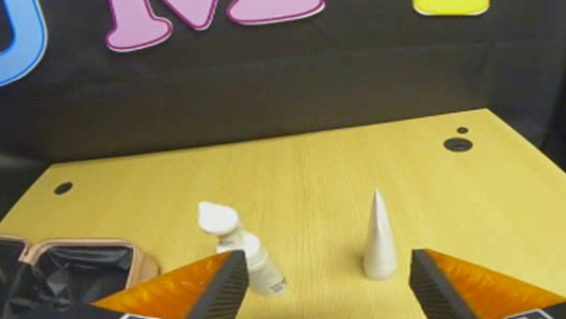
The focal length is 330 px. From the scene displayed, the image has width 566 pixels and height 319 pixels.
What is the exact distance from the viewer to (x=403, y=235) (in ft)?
1.382

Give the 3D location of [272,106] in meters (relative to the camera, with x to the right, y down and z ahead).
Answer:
(-0.022, -0.118, 0.627)

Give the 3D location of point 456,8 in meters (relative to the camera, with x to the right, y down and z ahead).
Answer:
(0.310, -0.316, 0.462)

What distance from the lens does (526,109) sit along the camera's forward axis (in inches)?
24.56

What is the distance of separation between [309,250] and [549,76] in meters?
0.718

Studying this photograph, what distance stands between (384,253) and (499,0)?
568mm

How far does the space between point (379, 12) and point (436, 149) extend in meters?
0.311

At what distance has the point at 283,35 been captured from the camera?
0.515 meters

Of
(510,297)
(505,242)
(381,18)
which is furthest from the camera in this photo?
(381,18)

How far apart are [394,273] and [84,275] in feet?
1.523

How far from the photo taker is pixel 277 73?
573mm

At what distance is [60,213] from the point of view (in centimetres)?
57.6

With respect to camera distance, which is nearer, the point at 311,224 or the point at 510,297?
the point at 510,297

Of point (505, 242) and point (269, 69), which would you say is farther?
point (269, 69)

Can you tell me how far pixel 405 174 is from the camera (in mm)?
530

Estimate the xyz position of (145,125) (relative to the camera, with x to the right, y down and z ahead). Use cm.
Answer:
(-29.8, -8.0, 64.3)

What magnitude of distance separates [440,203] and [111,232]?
57.3cm

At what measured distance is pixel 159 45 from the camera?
1.659 feet

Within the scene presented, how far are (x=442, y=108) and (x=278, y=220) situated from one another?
1.475ft

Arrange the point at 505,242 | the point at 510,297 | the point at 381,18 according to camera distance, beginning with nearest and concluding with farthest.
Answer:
1. the point at 510,297
2. the point at 505,242
3. the point at 381,18

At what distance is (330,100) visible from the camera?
0.623 m

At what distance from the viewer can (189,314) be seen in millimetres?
93

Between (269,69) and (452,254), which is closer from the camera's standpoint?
(452,254)
